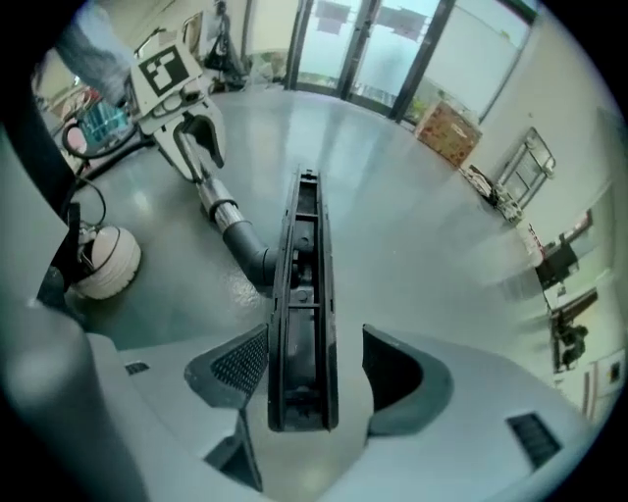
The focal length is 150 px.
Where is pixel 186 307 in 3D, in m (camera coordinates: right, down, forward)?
(-0.143, 0.061, 0.132)

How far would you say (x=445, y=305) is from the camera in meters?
0.191

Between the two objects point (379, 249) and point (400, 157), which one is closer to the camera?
point (379, 249)

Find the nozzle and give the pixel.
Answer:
[302,295]

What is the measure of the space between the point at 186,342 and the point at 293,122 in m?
0.746

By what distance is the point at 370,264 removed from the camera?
203mm

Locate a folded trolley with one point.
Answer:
(515,177)

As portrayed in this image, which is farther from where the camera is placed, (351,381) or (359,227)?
(359,227)

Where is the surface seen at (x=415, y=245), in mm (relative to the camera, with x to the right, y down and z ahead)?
(191, -16, 245)

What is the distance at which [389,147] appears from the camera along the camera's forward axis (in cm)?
55.8

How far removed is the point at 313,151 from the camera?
355 millimetres

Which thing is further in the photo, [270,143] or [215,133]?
[270,143]

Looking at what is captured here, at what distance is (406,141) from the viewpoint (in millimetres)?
799

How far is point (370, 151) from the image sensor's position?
454 millimetres

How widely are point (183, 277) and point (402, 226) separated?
0.366 m

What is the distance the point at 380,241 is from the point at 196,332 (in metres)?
0.277

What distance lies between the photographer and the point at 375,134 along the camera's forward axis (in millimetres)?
636

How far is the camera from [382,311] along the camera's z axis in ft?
0.559

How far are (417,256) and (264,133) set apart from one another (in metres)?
0.536

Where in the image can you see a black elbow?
(250, 254)
